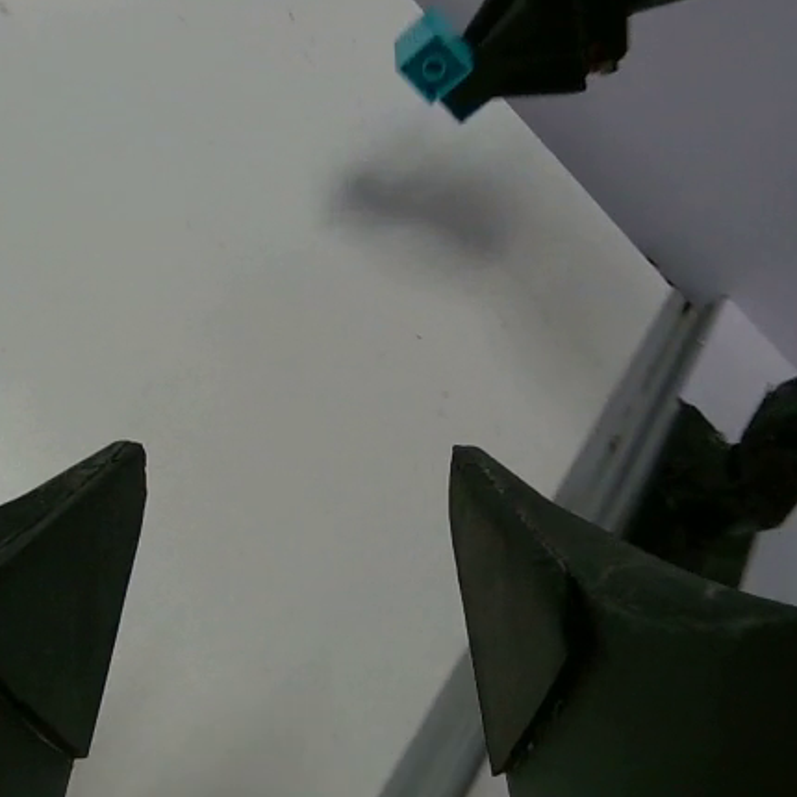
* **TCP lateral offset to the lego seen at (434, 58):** right by 70 millimeters
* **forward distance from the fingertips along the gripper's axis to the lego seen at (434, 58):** 328 millimeters
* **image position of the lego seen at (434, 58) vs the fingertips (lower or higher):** higher
